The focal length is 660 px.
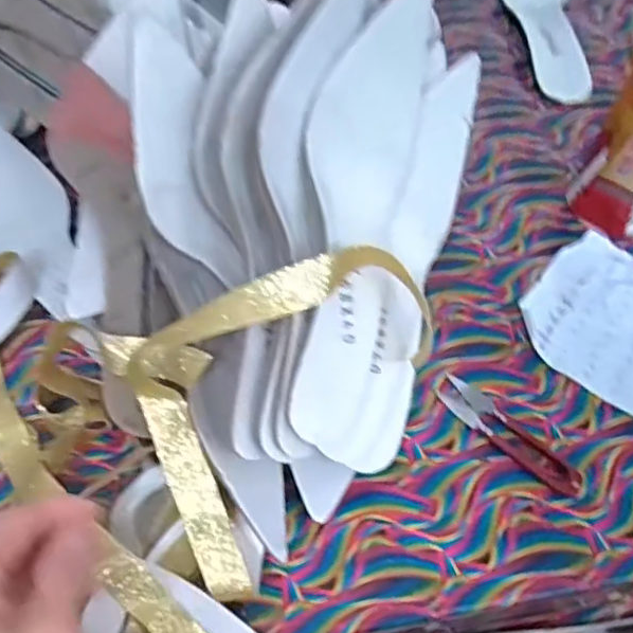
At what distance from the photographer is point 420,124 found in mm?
430

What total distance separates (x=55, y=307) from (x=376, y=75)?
0.319 m

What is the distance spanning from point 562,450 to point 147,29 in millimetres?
360

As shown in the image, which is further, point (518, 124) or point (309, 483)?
point (518, 124)

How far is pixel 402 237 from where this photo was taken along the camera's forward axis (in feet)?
1.447

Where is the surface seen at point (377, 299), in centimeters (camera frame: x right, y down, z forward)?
(3.7, -0.9, 40.7)

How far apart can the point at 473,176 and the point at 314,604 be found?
0.400m

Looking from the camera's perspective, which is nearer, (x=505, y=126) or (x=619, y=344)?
(x=619, y=344)

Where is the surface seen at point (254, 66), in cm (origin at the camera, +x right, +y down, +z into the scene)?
(-3.2, -12.4, 35.7)

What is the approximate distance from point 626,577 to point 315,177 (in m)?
0.313

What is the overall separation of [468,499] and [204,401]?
18.8 cm

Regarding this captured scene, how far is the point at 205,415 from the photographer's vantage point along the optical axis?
37.9cm

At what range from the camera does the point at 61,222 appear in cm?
55.4

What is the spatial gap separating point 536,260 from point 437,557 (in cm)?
26.9

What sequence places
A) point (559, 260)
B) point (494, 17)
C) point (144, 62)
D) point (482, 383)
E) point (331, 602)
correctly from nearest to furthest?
point (144, 62) < point (331, 602) < point (482, 383) < point (559, 260) < point (494, 17)

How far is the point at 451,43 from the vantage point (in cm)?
74.6

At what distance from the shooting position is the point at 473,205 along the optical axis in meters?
0.600

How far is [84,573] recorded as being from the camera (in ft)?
1.003

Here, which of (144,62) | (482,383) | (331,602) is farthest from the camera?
(482,383)

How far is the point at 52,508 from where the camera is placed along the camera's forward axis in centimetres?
30.4

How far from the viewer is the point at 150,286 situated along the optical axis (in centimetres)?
42.2

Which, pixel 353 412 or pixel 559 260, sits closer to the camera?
pixel 353 412

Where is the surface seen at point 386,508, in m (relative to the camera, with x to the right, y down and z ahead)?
(0.047, 0.128, 0.424)
